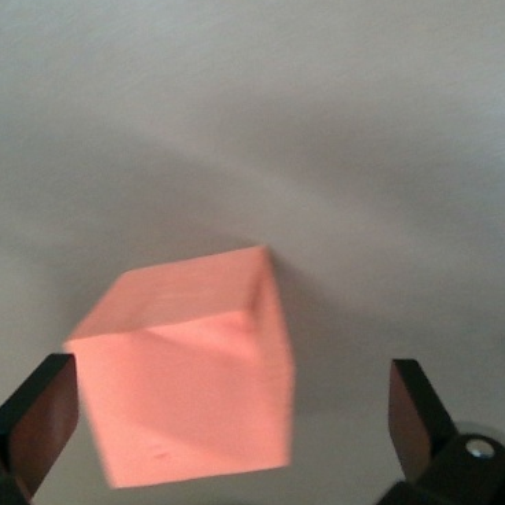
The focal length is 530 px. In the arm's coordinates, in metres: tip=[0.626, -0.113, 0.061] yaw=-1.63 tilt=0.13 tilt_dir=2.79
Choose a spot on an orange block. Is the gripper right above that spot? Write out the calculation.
Orange block: pixel (183, 351)
Going straight down, the gripper lands at: (236, 373)
Gap right in the image ≈ -0.017 m
Gap up in the image ≈ 0.007 m
Image right, in the arm's axes = (cos(yaw), sin(yaw)) = (cos(-1.63), sin(-1.63)) = (-0.059, -0.998)
Image up, in the arm's axes = (-sin(yaw), cos(yaw)) = (0.998, -0.059)
Move = gap right * image right + gap up * image up = -0.017 * (-0.059, -0.998) + 0.007 * (0.998, -0.059) = (0.008, 0.017) m
New position = tip + move = (0.626, -0.113) + (0.008, 0.017) = (0.634, -0.096) m
Distance to move = sqrt(0.008^2 + 0.017^2) = 0.019 m
Lined up (within 0.02 m)? 0.019 < 0.02, so yes
